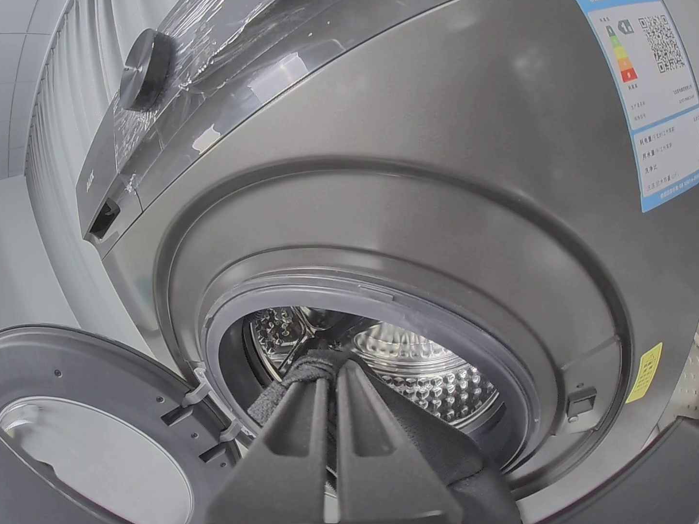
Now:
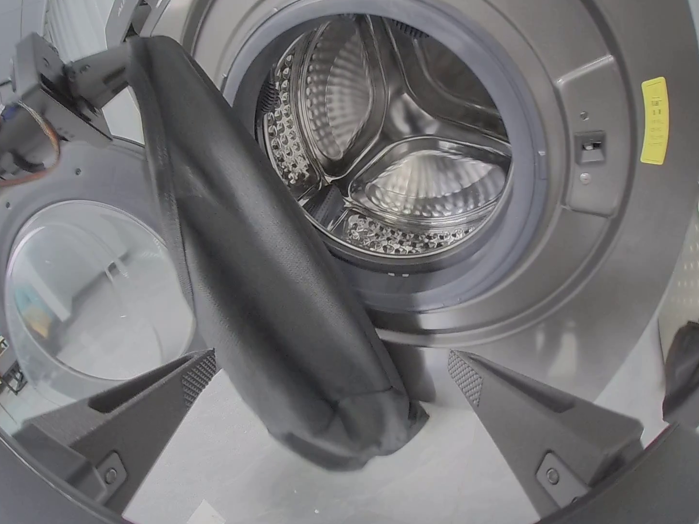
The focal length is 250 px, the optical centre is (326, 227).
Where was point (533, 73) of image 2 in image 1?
[538, 367]
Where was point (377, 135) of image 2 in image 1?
hidden
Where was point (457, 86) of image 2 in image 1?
hidden
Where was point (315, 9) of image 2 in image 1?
[311, 299]
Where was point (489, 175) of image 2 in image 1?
hidden
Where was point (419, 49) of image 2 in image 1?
hidden
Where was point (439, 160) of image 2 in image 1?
hidden
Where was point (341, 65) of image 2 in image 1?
hidden
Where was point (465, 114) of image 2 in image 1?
hidden
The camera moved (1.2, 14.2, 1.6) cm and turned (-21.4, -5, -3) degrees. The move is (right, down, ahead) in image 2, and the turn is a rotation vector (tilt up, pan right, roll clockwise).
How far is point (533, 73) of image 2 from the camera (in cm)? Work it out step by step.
Same point in image 1: (538, 367)
Lens distortion: too large to triangulate
Depth by eye ≈ 10.9 cm
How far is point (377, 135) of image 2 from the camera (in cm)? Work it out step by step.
Same point in image 1: hidden, so can't triangulate
Depth by eye ≈ 47.7 cm
